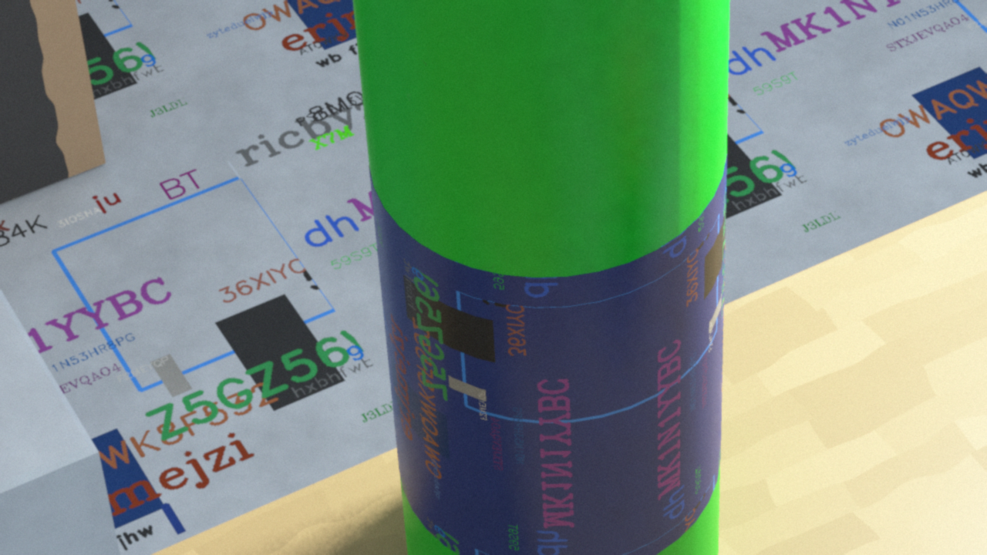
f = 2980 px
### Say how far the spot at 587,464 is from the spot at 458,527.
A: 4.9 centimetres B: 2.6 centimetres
A

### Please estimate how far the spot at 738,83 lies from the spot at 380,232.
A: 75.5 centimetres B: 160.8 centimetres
B

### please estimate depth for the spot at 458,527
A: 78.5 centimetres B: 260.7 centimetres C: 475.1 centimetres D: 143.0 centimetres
A

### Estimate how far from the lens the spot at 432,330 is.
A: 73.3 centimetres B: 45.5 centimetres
A

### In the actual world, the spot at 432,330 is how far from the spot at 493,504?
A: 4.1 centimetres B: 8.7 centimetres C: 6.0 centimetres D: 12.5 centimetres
C

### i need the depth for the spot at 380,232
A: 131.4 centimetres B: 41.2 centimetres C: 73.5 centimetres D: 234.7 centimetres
C

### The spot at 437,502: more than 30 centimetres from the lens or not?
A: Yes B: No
A

